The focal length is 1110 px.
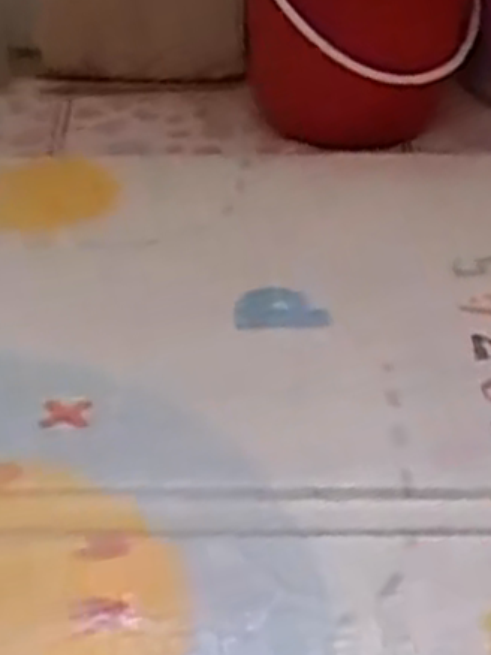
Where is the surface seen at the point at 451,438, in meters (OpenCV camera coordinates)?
(0.121, 0.064, 0.667)

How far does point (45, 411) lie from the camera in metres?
0.687

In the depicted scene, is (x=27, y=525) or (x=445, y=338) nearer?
(x=27, y=525)

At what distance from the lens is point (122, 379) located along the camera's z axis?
709 millimetres

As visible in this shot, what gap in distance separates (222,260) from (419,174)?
0.654ft

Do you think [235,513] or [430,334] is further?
[430,334]

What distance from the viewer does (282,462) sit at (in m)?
0.649

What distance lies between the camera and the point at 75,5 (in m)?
1.043

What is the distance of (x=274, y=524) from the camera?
614 millimetres

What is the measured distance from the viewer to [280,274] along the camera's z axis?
0.792 meters

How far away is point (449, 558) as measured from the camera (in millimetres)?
604

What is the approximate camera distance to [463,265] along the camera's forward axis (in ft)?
2.659

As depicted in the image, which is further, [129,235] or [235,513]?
[129,235]

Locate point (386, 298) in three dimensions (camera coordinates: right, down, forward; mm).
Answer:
(99, -21, 777)

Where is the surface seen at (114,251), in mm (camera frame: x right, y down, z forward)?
(-98, -56, 822)

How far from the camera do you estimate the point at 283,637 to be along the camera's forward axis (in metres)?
0.560

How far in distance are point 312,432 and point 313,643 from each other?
14.3cm

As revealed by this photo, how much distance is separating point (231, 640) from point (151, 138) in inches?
22.70

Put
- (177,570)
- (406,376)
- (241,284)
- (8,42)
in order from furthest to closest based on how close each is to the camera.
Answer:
(8,42) > (241,284) > (406,376) > (177,570)

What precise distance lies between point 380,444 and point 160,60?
1.954ft

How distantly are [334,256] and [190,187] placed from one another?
0.145 m

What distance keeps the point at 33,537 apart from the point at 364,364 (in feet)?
0.776

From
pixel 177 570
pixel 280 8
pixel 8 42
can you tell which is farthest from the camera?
pixel 8 42
